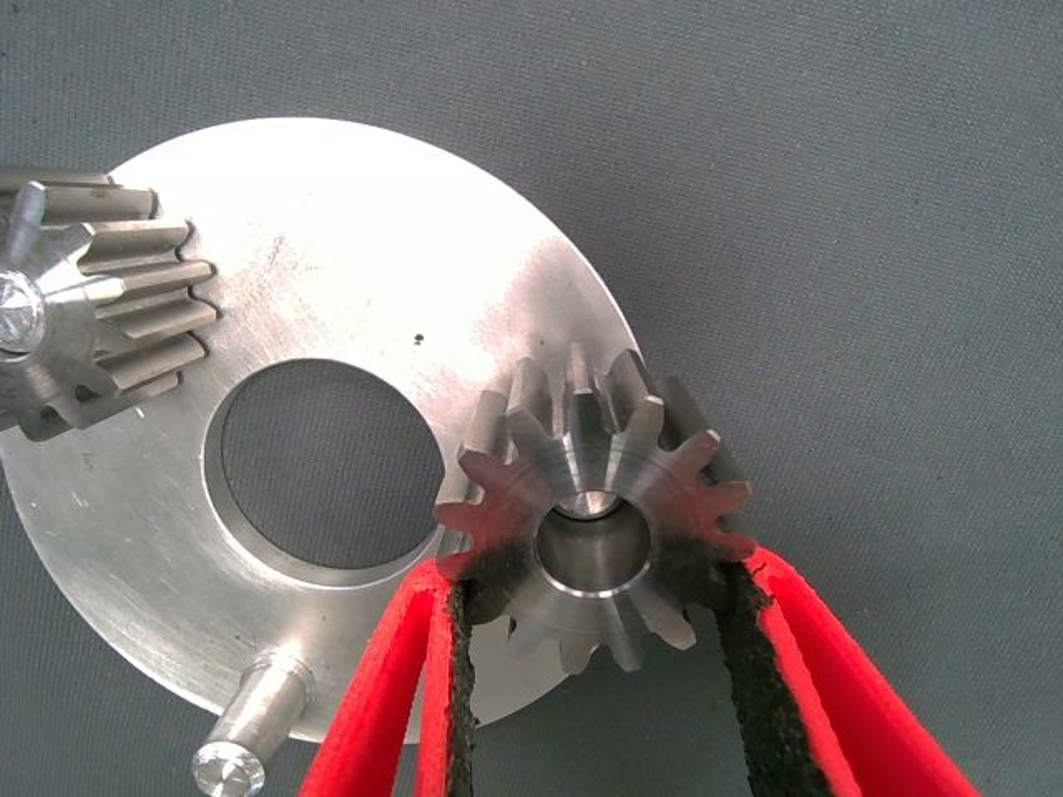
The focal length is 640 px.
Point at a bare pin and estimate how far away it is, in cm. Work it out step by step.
Position in the image: (251, 739)
Edge pixels: (225, 710), (281, 743)
Apparent size = √((281 - 225)² + (743 - 710)²) = 65 px
Physical size ≈ 1.3 cm
Depth = focal length · physical size / apparent size = 640 · 1.3 / 65 = 12.8 cm
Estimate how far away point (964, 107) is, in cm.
11.1
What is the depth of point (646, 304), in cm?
12.2
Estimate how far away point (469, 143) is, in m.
0.116
